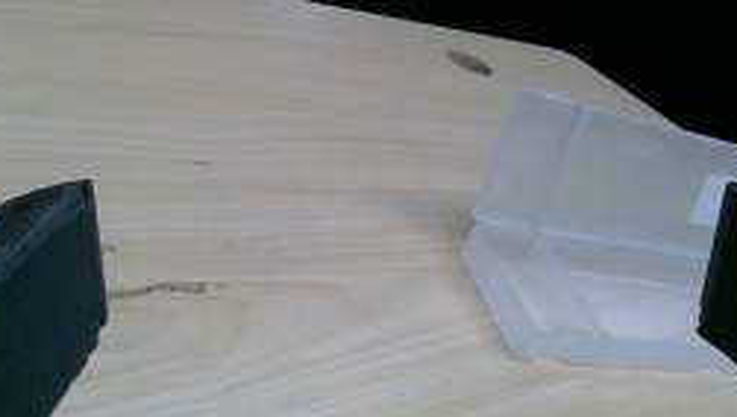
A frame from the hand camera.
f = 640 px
Question: In terms of distance from the camera, does pixel column 186, row 69 exceed pixel column 110, row 256?
Answer: yes

Question: what's the real distance pixel column 4, row 192 to pixel column 485, row 403
Report lengths in inches.
Answer: 8.2 inches

Question: Is pixel column 403, row 171 farther from the camera than pixel column 4, row 192, or is it the other way around?
Answer: pixel column 403, row 171

Question: Next, the distance between pixel column 110, row 256 and pixel column 403, row 171. Report lengths in inches.
Answer: 7.5 inches

